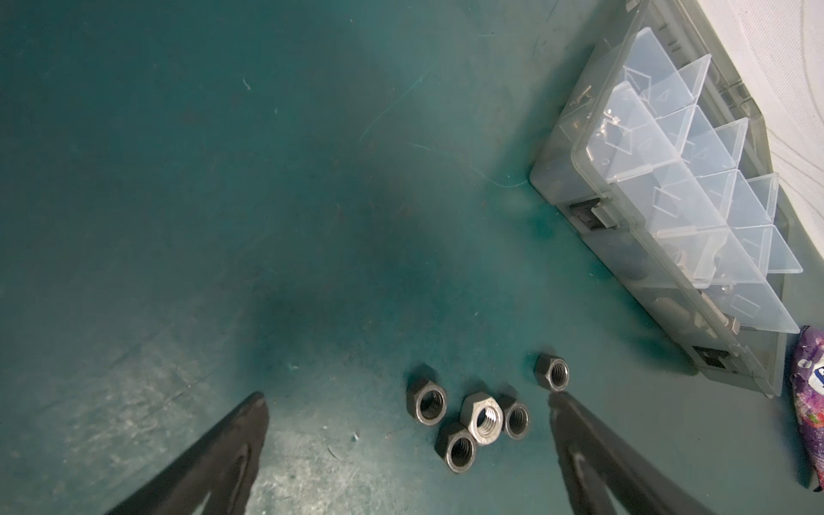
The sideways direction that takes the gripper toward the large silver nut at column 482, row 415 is right.
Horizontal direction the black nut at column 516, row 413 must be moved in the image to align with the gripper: left.
